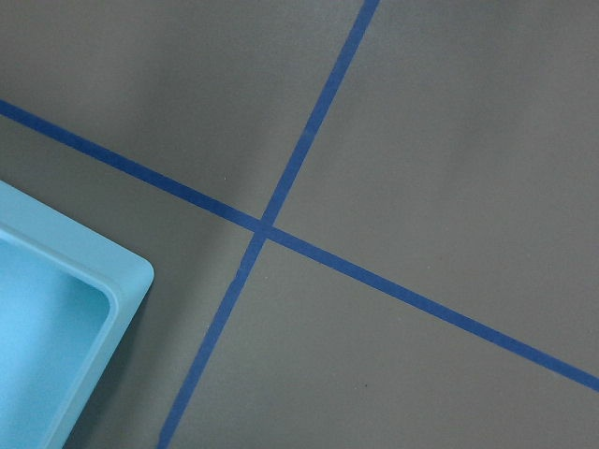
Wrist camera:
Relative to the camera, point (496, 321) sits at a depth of 14 inches.
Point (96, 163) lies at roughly 13 inches from the camera.
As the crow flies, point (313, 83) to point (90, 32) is 7 inches.
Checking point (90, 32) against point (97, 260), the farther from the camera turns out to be point (90, 32).
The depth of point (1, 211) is 10 inches.
